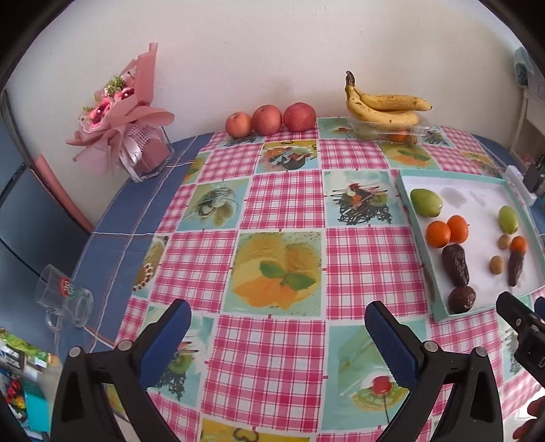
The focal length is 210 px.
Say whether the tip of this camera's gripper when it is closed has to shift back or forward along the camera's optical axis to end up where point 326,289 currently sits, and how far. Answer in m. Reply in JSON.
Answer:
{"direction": "forward", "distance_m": 0.095}

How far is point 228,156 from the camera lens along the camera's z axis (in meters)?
0.42

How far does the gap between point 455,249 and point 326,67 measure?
47.7 centimetres

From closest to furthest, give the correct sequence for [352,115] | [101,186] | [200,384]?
[200,384], [352,115], [101,186]

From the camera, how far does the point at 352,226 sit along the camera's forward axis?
0.27m

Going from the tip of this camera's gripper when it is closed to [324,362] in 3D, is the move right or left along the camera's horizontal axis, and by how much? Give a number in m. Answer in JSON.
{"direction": "right", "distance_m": 0.048}

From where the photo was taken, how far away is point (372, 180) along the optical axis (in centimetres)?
30.7

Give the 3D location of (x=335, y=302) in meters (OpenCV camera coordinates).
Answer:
(0.065, 0.068, 0.214)

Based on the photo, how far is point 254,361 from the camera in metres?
0.19

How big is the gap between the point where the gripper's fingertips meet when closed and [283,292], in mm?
106

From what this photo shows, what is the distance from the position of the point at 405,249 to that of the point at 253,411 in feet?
0.84

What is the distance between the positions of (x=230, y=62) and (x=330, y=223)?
482mm

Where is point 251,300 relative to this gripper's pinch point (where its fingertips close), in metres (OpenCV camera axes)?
(-0.028, 0.036, 0.103)

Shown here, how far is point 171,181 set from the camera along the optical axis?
0.43 m

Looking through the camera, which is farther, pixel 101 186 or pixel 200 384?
pixel 101 186

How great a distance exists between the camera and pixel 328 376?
0.17 meters

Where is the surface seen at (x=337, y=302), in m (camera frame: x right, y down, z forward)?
(0.066, 0.069, 0.213)

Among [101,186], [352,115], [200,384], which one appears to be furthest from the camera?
[101,186]

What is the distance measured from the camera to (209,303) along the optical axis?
0.788 feet

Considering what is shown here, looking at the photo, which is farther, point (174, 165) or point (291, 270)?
point (174, 165)

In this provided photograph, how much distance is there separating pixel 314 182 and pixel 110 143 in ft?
1.51

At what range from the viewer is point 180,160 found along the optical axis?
1.576 ft

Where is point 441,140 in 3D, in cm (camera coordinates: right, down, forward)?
(41.3, -24.9, 35.7)

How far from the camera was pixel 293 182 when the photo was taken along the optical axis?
33.6 centimetres

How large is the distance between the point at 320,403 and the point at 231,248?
0.22 m

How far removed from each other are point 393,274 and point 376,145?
0.28m

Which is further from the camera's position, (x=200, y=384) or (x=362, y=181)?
(x=362, y=181)
